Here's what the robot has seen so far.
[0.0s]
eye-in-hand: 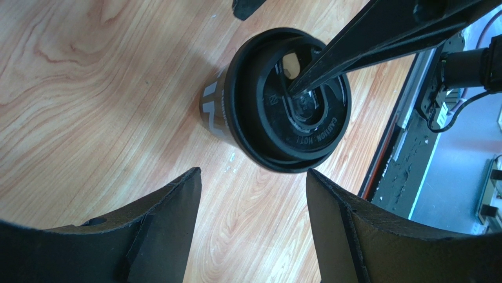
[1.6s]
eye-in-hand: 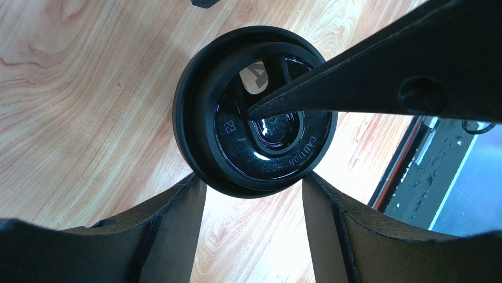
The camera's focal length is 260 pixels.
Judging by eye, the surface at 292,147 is 0.121 metres from the camera.
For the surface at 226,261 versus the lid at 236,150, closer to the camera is the lid at 236,150.
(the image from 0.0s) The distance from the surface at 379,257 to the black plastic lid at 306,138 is 0.092 metres.
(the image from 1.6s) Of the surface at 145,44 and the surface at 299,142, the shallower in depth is the surface at 299,142.
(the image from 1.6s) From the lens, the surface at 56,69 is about 0.164 metres away.
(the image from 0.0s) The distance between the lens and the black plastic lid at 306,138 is 0.148 metres.
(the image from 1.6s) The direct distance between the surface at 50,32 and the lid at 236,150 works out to 0.148 metres.
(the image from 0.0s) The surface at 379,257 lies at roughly 0.062 metres from the camera.
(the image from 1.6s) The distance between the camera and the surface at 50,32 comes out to 0.159 metres.
